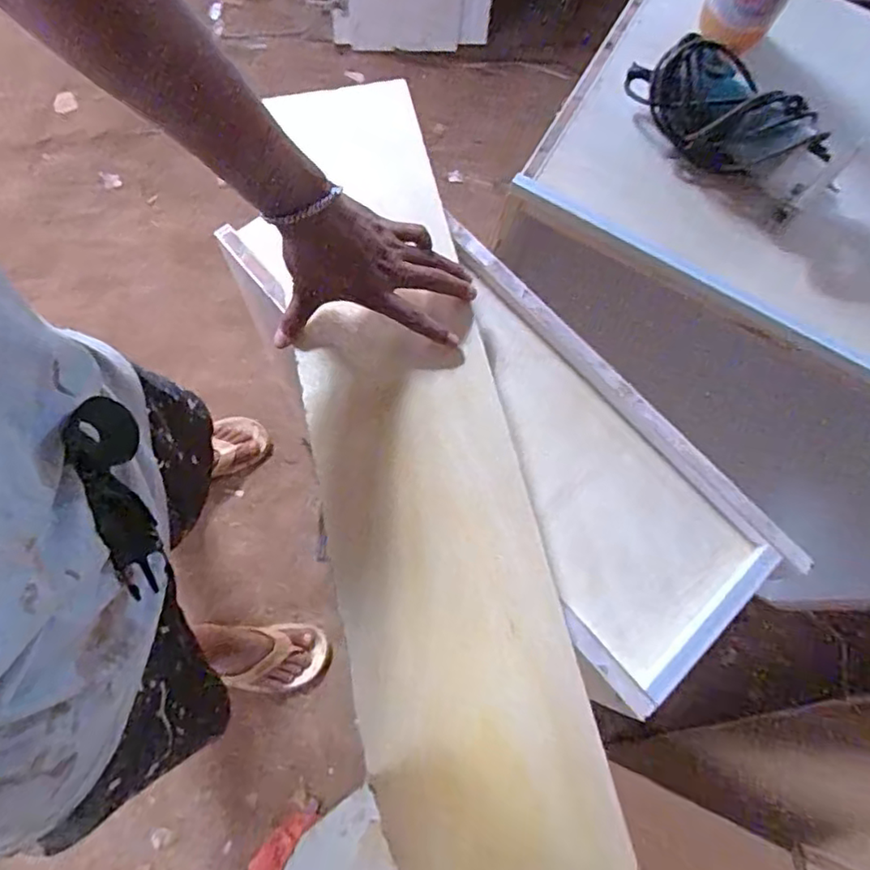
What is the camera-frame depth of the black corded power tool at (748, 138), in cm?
67.4
